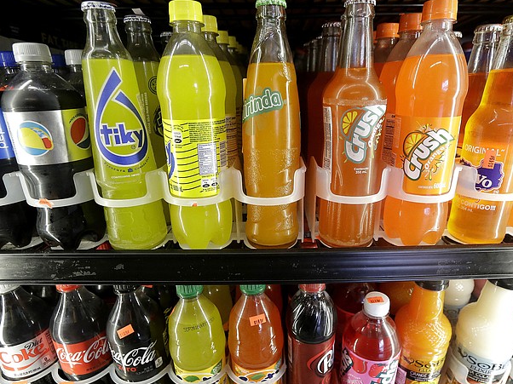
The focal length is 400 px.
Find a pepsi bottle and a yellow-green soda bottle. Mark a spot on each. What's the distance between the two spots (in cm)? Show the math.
Pepsi bottle: at (50, 145), depth: about 38.1 cm
Yellow-green soda bottle: at (194, 128), depth: about 37.0 cm
Offset in the image plane: about 13.9 cm
Depth offset = 38.1 - 37.0 = 1.1 cm
Total distance = sqrt(offset in the image plane^2 + depth offset^2) = sqrt(13.9^2 + 1.1^2) = 13.9 cm
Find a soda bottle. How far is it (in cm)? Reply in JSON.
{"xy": [352, 132], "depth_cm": 38.3}
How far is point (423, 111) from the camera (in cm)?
38.6
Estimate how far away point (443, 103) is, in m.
0.381
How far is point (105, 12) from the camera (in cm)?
38.0
